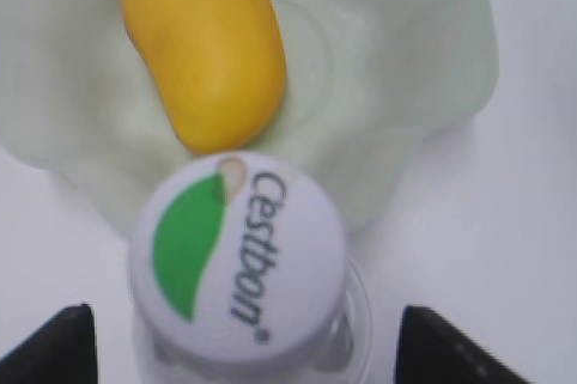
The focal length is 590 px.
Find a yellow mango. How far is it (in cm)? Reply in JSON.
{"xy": [198, 8], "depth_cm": 22.6}
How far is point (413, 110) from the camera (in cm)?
22.5
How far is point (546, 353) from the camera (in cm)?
22.9
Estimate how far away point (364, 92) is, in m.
0.257
